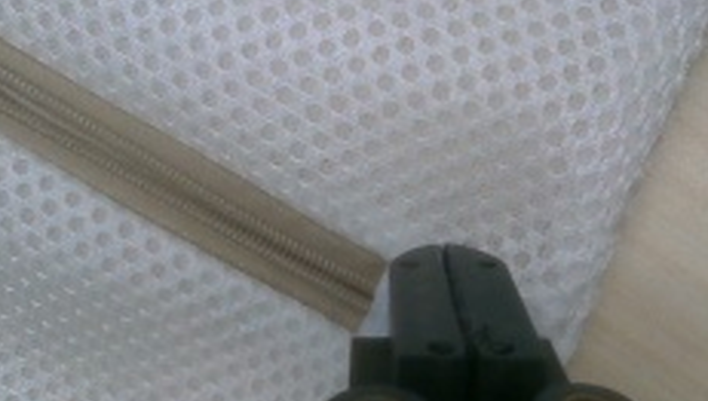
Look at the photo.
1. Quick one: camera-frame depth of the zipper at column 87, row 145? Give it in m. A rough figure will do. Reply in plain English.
The range from the camera to the zipper at column 87, row 145 is 0.11 m.
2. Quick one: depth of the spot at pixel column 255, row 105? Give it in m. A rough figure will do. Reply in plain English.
The range from the camera to the spot at pixel column 255, row 105 is 0.11 m.
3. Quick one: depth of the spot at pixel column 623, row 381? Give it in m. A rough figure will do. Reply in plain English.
The range from the camera to the spot at pixel column 623, row 381 is 0.11 m.
